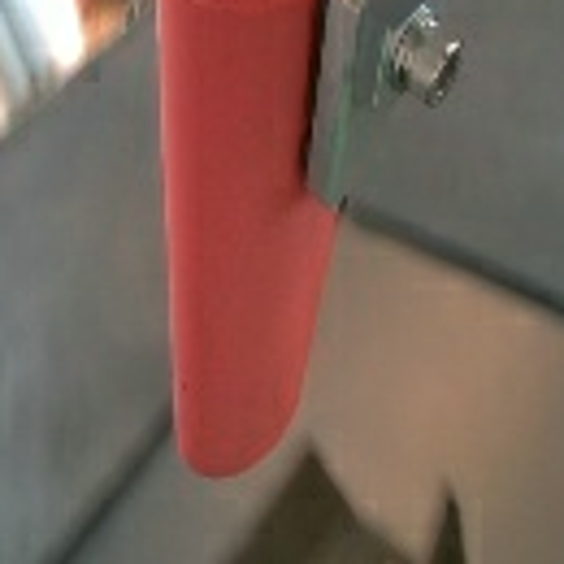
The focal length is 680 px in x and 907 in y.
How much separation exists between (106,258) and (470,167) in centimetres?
27.5

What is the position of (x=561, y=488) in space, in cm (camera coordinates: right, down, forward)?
(15.6, 8.6, 39.9)

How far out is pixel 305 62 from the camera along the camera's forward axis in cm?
12.2

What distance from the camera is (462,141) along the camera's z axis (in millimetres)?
517

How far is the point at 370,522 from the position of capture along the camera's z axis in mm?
413

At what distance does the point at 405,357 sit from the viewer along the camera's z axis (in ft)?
1.573

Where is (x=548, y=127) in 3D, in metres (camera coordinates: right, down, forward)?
(0.182, -0.080, 0.476)

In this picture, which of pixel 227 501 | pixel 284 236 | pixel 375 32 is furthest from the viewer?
pixel 227 501

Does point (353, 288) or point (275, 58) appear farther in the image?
point (353, 288)

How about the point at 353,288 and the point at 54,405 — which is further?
the point at 353,288

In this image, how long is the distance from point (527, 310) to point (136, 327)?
27.4 centimetres

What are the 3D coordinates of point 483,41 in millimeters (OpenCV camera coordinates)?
(150, -135, 513)

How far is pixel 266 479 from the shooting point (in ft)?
1.479

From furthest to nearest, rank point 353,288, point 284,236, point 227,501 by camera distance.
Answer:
point 353,288
point 227,501
point 284,236

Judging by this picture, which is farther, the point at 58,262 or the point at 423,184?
the point at 423,184

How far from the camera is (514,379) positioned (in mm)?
447

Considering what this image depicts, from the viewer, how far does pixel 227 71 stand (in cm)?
12.0

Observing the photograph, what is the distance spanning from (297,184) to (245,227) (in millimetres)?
13

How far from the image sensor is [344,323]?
0.513 m

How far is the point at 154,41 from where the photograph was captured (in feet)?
1.828

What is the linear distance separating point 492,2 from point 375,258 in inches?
6.63

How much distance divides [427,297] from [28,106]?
12.85 inches

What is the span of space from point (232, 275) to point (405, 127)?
0.421m
